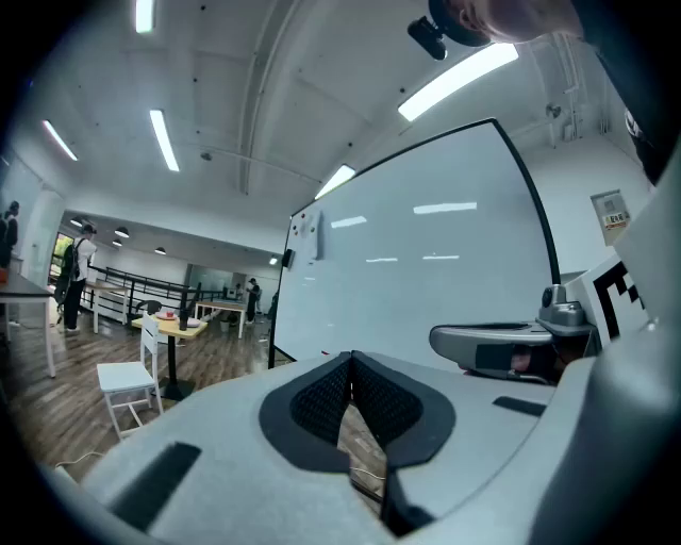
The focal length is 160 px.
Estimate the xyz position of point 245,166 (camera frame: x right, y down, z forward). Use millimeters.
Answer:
(-1911, -2013, 2415)

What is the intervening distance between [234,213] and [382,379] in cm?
410.8

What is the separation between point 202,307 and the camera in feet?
11.362

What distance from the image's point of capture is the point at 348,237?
63.2 centimetres

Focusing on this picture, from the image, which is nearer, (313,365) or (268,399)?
(268,399)

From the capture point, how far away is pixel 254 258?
15.329 ft

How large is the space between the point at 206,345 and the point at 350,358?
3.745 meters

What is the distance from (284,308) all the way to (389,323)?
65.9 cm

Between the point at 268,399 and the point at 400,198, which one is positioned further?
the point at 400,198

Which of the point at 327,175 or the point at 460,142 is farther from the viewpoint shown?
the point at 327,175

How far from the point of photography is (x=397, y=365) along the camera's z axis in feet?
0.283

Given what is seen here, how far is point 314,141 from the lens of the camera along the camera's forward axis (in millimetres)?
2061

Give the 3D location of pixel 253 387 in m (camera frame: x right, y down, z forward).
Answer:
(-0.046, 0.057, 0.063)

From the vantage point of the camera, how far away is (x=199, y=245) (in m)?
3.680

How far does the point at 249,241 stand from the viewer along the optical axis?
320.0 centimetres

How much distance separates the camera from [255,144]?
1.997m

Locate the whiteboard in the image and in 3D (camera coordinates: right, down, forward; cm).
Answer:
[426, 267], at (21.2, -1.4, 40.3)

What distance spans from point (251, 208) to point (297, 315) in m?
3.564
